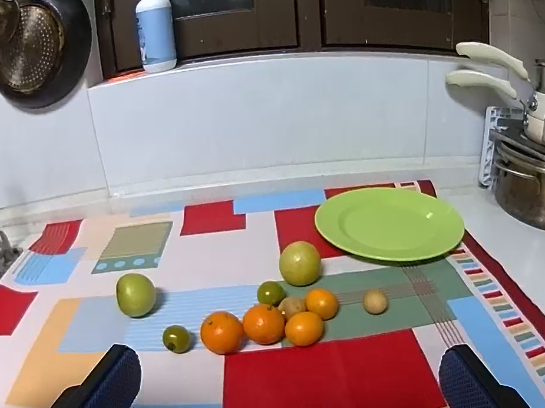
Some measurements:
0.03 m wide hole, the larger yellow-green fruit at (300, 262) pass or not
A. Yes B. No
B. No
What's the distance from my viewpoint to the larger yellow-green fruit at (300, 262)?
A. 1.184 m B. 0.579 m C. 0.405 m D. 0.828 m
C. 0.405 m
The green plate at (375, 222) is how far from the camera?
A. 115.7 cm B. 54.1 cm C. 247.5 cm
B. 54.1 cm
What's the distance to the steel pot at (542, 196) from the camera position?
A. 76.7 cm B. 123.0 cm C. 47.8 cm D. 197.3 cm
C. 47.8 cm
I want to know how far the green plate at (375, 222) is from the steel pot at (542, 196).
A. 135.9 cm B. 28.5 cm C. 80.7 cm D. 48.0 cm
B. 28.5 cm
